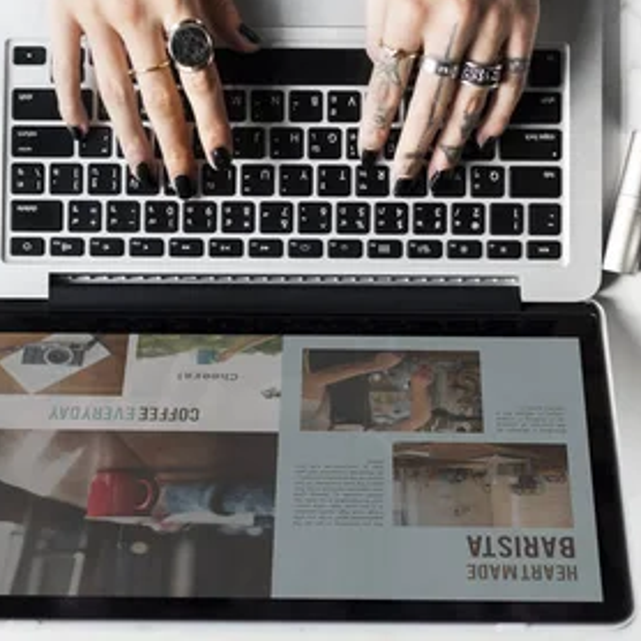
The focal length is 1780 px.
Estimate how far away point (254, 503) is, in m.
0.816
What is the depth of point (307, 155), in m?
0.883
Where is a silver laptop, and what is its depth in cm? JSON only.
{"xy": [289, 114], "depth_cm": 88.3}
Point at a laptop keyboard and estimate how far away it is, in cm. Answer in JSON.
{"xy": [282, 174], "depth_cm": 88.2}
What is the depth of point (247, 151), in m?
0.883
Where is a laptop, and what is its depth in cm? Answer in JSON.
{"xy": [284, 314], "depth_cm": 87.0}
